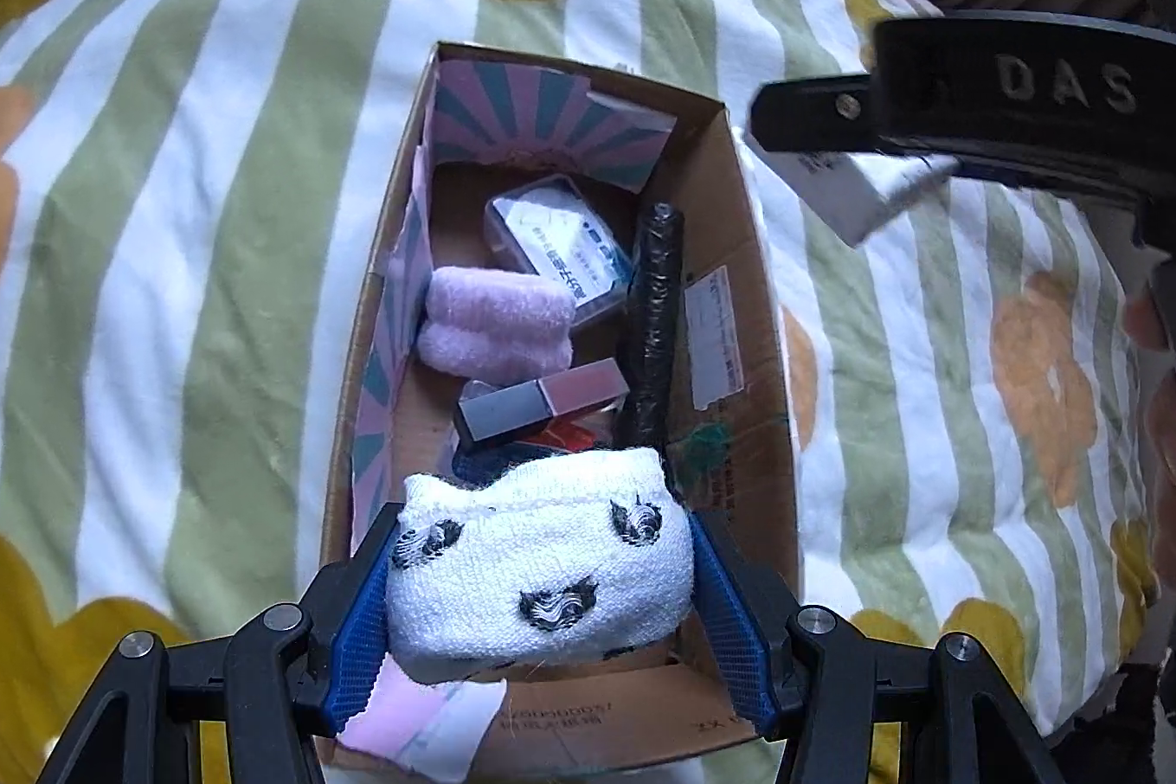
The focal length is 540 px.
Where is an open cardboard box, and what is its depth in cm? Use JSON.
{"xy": [734, 337], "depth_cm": 24.7}
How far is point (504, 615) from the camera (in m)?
0.097
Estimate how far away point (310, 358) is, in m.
0.274
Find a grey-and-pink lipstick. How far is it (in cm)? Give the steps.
Pixel: (543, 397)
Edge pixels: (456, 425), (625, 381)
Size in the image = sqrt((625 - 456)^2 + (425 - 381)^2) = 175 px
Actual size ≈ 8.6 cm
Distance = focal length * actual size / size in the image = 540 * 8.6 / 175 = 26.5 cm
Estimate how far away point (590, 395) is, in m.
0.257
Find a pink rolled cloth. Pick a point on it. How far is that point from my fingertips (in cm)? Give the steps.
Where the fingertips would meet: pixel (548, 543), depth ≈ 13.1 cm
Pink rolled cloth: pixel (496, 324), depth ≈ 27.0 cm
Ahead = object depth - fingertip depth = 27.0 - 13.1 = 13.9 cm
Right of the fingertips ≈ -2.7 cm
Down from the fingertips ≈ -7.6 cm
Distance = sqrt(ahead^2 + right^2 + down^2) = sqrt(13.9^2 + (-2.7)^2 + (-7.6)^2) = 16.1 cm
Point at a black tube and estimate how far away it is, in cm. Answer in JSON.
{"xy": [656, 311], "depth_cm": 27.7}
